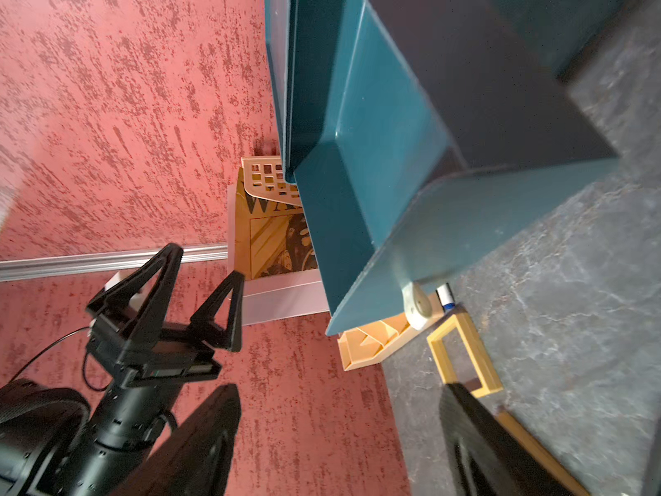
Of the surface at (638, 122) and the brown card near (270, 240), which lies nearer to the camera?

The surface at (638, 122) is the nearer one.

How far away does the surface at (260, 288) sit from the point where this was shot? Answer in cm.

40.8cm.

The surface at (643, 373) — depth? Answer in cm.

About 19.2cm from the camera.

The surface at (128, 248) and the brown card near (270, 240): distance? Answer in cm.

50.2cm

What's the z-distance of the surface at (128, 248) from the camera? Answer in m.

Approximately 0.726m.

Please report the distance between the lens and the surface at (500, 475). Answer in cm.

It's roughly 6.0cm from the lens.

